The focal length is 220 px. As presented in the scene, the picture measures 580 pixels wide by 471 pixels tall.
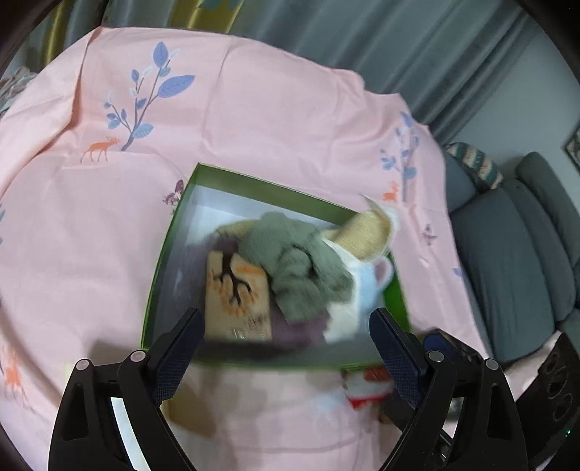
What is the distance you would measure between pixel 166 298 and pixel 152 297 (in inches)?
1.84

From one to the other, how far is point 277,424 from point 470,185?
112.0cm

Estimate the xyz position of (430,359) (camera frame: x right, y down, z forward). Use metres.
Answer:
(0.054, 0.042, 0.064)

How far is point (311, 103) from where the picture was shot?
14.48 inches

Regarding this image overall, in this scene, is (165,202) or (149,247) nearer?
(149,247)

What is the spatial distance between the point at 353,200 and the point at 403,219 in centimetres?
15.4

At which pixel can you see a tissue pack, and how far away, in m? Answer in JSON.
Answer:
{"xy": [237, 300], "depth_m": 0.167}

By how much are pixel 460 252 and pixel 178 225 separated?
892 millimetres

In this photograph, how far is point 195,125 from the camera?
31.9 cm

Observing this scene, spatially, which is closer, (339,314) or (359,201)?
(339,314)

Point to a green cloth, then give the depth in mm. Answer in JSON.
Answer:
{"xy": [300, 261], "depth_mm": 174}

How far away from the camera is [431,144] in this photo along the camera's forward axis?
0.535m

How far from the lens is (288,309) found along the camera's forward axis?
169mm

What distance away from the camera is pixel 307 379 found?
0.217 metres

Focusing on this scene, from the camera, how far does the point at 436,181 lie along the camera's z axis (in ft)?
1.754

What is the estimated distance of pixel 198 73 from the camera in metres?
0.267

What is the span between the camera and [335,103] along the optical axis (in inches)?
15.02

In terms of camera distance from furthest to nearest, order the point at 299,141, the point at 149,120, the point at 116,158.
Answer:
the point at 299,141 → the point at 149,120 → the point at 116,158

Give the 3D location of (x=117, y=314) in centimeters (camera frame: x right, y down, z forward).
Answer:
(-17.0, 6.7, 16.7)
